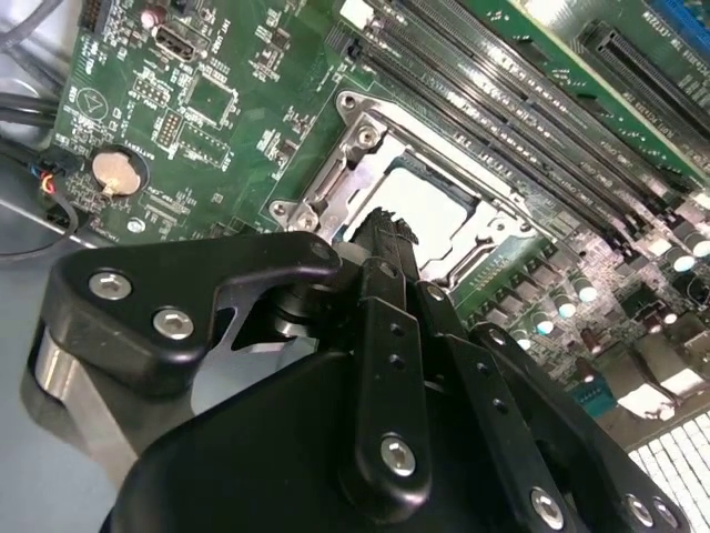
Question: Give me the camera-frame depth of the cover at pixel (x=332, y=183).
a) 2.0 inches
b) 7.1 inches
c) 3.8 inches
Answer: b

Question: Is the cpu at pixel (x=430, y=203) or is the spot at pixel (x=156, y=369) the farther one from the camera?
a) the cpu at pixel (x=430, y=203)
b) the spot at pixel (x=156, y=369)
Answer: a

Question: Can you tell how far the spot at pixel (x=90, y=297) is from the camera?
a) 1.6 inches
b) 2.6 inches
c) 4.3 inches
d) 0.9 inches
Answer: b

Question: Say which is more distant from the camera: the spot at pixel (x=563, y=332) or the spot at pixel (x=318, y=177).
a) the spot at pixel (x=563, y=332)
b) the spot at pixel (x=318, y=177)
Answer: a

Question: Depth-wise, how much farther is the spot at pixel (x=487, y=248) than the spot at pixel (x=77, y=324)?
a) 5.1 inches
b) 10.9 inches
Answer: a

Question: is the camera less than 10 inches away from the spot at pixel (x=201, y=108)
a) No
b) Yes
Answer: b

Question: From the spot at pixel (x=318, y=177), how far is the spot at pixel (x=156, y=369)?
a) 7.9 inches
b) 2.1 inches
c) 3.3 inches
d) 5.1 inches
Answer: d

